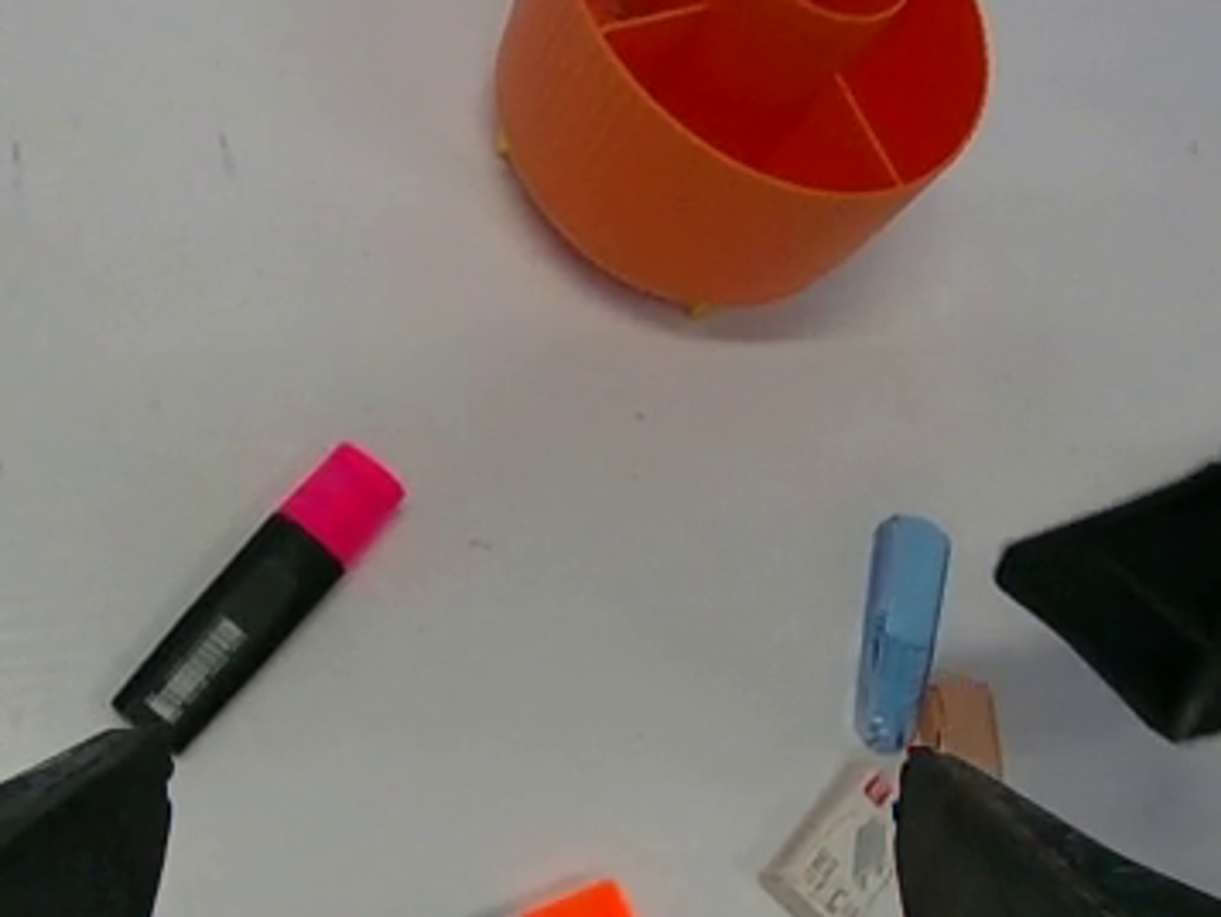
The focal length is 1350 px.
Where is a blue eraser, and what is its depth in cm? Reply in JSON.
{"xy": [908, 569], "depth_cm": 46.5}
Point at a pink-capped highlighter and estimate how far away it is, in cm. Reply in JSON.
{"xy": [347, 501], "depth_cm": 39.4}
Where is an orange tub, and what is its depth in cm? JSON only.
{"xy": [651, 124], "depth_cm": 38.5}
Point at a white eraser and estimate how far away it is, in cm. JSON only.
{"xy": [832, 863], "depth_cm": 42.1}
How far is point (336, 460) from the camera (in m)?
0.398
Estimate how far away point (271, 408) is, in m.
0.411
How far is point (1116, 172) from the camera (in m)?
0.577
